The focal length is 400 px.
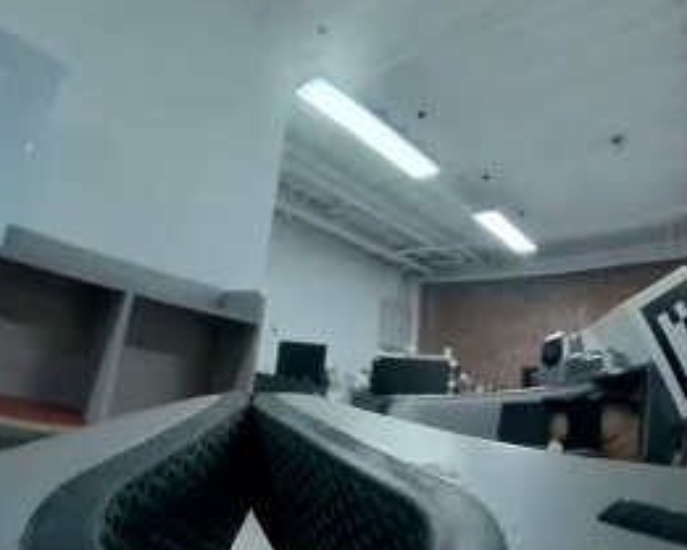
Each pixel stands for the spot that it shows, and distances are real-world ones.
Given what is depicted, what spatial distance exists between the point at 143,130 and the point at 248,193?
0.924ft

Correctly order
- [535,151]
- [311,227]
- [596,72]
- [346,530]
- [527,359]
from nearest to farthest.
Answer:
[346,530] → [596,72] → [535,151] → [311,227] → [527,359]

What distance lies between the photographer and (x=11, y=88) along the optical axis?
405mm

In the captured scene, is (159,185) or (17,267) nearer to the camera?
(17,267)

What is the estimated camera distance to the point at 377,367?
2736mm

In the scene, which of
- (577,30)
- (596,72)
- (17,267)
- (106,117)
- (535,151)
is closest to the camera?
(17,267)

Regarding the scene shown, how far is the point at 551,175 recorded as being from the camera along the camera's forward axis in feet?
10.908

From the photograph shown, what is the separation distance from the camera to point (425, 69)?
7.256ft

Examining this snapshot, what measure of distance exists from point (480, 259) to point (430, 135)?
2.771m

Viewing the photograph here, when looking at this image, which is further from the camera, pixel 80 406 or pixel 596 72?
pixel 596 72

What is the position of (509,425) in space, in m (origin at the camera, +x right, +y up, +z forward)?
(0.085, -0.077, 0.204)

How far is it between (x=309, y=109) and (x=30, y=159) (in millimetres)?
2304

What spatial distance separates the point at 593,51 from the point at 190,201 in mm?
2360

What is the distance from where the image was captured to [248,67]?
890mm

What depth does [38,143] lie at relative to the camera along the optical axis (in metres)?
0.512

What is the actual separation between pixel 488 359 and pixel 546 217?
2050 mm

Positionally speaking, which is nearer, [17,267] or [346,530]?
[346,530]

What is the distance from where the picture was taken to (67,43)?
0.538 metres

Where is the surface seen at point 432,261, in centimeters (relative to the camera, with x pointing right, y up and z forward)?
(116.4, 15.7, 532.5)

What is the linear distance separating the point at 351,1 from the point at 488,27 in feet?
2.422

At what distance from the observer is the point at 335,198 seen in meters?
3.872

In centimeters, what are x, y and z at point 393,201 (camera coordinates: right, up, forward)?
(50.9, 71.9, 398.5)

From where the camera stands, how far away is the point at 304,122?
107.65 inches
